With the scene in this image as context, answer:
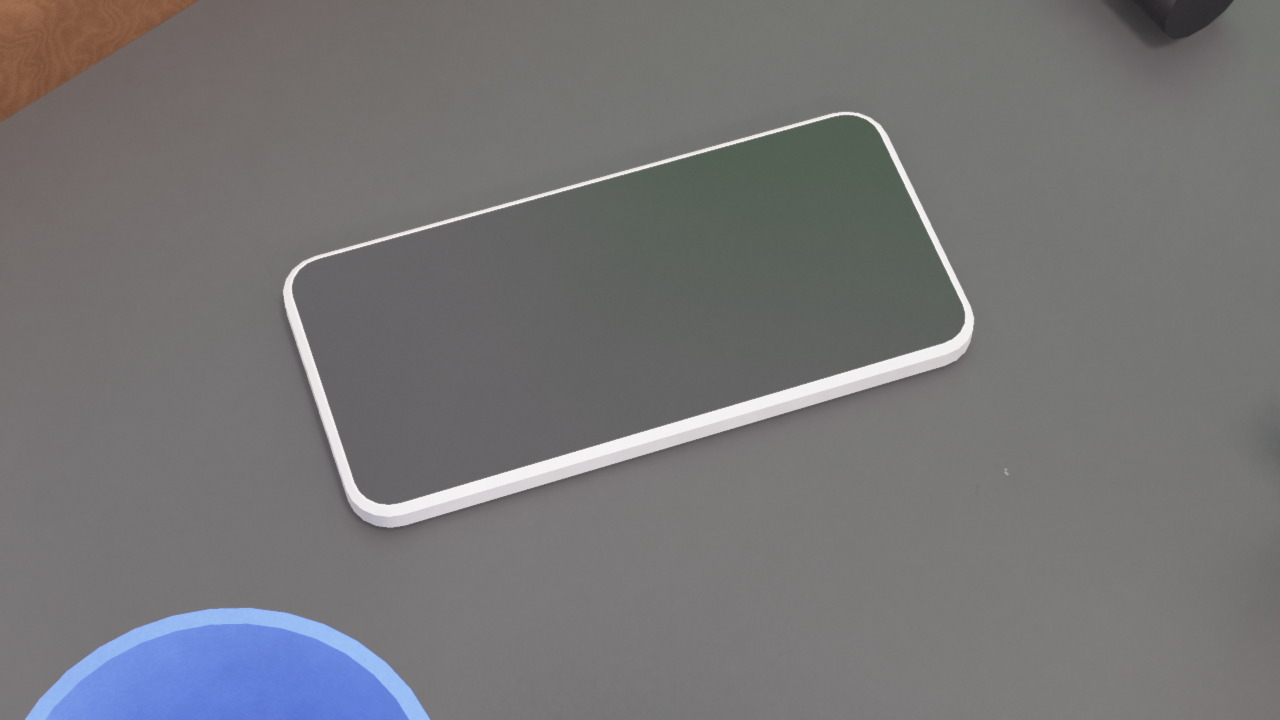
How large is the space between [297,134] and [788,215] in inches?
4.71

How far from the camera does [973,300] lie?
2.052 ft

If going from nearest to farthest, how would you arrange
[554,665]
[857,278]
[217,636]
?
[217,636]
[554,665]
[857,278]

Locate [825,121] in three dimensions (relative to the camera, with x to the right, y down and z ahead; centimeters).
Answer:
(4.4, -5.6, 64.2)

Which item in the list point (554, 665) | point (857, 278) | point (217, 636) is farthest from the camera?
point (857, 278)

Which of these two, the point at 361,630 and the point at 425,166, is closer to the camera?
the point at 361,630

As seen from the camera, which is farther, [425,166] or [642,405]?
[425,166]

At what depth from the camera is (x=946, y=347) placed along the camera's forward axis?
61.0 cm

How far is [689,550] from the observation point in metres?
0.591

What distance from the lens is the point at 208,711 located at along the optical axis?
1.604 ft

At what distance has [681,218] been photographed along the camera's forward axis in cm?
62.7

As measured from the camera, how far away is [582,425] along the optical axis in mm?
597

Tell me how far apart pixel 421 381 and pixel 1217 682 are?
18.4cm

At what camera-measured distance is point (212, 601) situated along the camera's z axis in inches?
22.96

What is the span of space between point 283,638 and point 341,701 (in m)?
0.017

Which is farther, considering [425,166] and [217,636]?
[425,166]

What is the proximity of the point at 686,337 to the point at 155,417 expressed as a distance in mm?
120

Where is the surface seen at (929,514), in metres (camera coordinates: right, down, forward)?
(0.063, 0.034, 0.596)

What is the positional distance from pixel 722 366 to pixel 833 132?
7.0cm

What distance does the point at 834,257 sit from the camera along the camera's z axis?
0.621 metres

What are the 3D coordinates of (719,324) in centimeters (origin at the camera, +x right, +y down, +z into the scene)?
(1.8, -0.8, 61.2)

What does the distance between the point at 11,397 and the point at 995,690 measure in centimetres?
22.7

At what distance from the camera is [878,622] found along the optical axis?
582 mm
